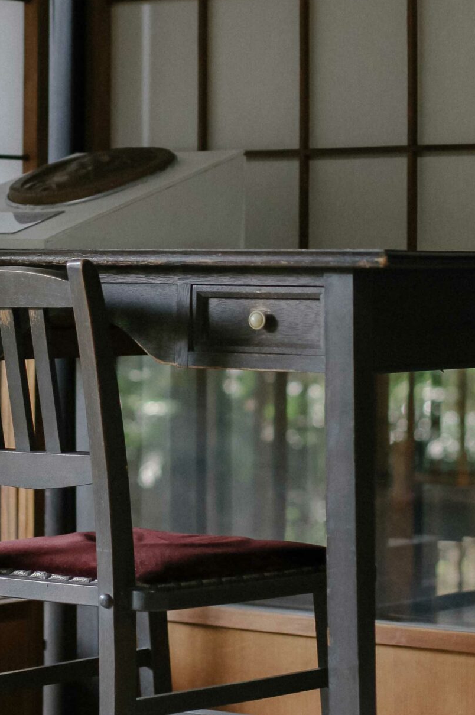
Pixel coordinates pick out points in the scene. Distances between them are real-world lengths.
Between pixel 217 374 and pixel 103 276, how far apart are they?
2.55 ft

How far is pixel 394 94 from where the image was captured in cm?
311

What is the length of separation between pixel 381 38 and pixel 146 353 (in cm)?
77

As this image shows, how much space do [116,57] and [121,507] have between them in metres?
1.31

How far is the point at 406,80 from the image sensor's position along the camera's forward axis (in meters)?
3.10

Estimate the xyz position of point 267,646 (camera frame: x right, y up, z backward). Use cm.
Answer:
(5, -52, -312)

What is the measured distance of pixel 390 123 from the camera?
3.11m

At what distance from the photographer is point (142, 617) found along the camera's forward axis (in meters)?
2.90

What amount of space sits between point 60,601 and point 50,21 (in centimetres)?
131

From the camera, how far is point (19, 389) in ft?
8.46

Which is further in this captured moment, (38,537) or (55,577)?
(38,537)

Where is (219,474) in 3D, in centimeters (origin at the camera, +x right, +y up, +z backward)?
(-3, -22, -327)

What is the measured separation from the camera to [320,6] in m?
3.18

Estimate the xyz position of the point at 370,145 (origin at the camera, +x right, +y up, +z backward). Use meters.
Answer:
(0.24, 0.38, -3.13)

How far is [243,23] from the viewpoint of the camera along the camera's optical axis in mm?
3253

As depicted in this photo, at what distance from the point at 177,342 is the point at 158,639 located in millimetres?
662

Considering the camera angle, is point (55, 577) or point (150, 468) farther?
point (150, 468)

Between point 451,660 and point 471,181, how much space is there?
0.83 metres

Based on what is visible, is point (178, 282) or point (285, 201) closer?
point (178, 282)

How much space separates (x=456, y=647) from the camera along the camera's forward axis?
2.95 meters

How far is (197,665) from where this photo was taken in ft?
10.5
